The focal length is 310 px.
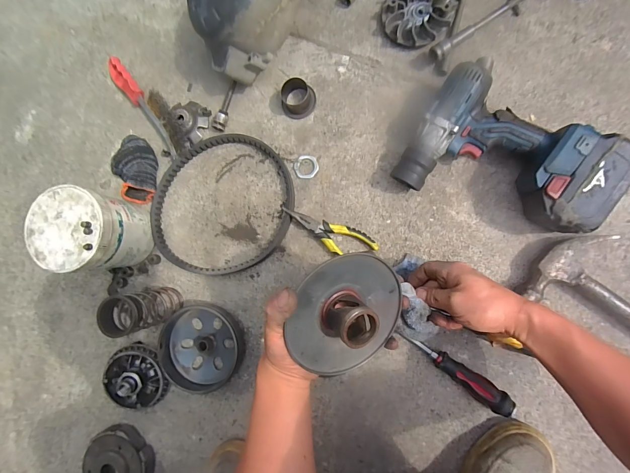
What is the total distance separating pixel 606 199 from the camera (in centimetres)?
37.5

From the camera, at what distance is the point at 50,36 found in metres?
0.608

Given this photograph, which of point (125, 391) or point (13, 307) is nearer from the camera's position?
point (125, 391)

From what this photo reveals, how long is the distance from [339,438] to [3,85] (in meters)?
0.884

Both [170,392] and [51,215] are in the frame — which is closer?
[51,215]

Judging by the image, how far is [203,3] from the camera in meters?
0.417

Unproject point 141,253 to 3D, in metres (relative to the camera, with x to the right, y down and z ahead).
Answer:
(-0.283, 0.028, 0.513)

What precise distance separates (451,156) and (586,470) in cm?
47.1

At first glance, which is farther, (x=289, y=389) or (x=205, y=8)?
(x=205, y=8)

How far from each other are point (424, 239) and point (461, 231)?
56mm

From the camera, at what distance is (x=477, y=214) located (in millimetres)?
475

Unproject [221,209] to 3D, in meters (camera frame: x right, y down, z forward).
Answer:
(-0.159, -0.047, 0.534)

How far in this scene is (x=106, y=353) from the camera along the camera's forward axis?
540 mm

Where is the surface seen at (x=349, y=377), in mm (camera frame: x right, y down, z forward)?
(53, 217, 485)

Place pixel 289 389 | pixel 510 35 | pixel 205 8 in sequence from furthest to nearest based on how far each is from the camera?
1. pixel 510 35
2. pixel 205 8
3. pixel 289 389

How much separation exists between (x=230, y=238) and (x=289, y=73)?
0.968 feet

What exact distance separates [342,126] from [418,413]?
45.8 cm

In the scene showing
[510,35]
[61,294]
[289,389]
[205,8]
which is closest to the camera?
[289,389]

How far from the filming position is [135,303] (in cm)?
43.8

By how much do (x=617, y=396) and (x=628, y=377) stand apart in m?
0.020

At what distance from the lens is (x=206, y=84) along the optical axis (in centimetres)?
55.4

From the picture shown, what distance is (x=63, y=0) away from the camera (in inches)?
24.11

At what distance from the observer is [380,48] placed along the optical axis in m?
0.508
